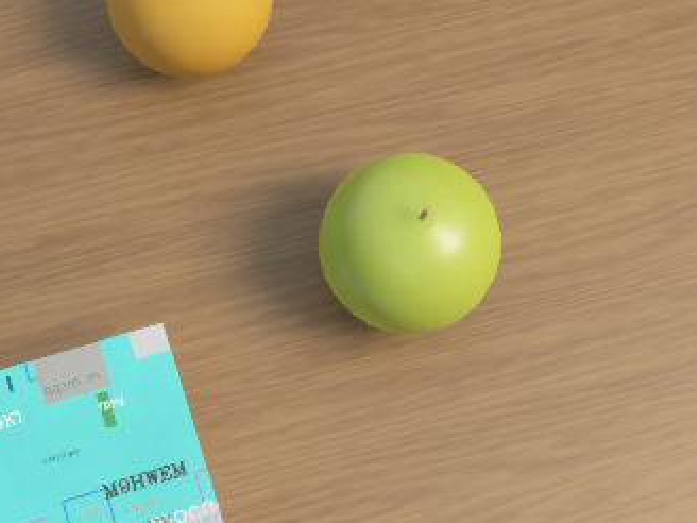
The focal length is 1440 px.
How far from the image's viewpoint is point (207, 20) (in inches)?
22.82

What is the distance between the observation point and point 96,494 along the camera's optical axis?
0.547m

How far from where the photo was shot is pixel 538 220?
0.632m

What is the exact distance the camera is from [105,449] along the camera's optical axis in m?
0.552

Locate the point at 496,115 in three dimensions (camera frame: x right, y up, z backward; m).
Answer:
(0.065, 0.064, -0.644)

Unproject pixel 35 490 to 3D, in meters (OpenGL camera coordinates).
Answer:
(-0.119, -0.087, -0.545)

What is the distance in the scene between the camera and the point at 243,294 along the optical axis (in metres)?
0.608

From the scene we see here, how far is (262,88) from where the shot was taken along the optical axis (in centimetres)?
63.5

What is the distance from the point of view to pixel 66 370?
55.9cm

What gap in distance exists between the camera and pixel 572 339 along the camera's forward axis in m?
0.618

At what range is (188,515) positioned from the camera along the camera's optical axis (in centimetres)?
54.9
